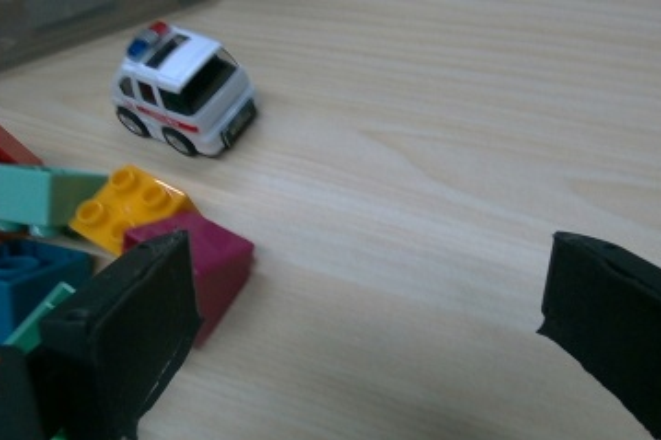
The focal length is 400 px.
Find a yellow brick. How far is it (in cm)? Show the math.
Position in the image: (127, 205)
Opposite edges: (98, 245), (165, 182)
Apparent size = √((165 - 98)² + (245 - 182)²) = 92 px
Physical size ≈ 3.2 cm
Distance from the camera = focal length · physical size / apparent size = 400 · 3.2 / 92 = 13.9 cm
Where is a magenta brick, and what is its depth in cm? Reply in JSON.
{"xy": [214, 258], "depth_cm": 12.6}
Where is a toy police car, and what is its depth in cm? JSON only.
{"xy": [186, 87], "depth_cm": 15.6}
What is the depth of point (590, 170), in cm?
16.3
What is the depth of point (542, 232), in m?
0.151
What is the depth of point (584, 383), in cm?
12.5
